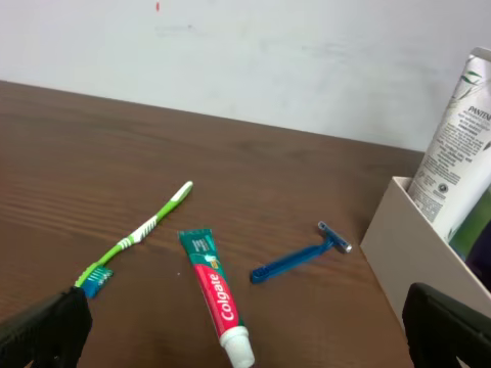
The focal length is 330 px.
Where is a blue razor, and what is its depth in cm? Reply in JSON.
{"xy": [282, 265], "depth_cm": 31.9}
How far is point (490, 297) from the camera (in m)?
0.19
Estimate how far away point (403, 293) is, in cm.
28.1
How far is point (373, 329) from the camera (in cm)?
28.0
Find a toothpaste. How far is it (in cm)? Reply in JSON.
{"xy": [196, 239], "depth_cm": 32.4}
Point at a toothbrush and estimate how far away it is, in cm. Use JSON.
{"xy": [96, 275], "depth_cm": 27.7}
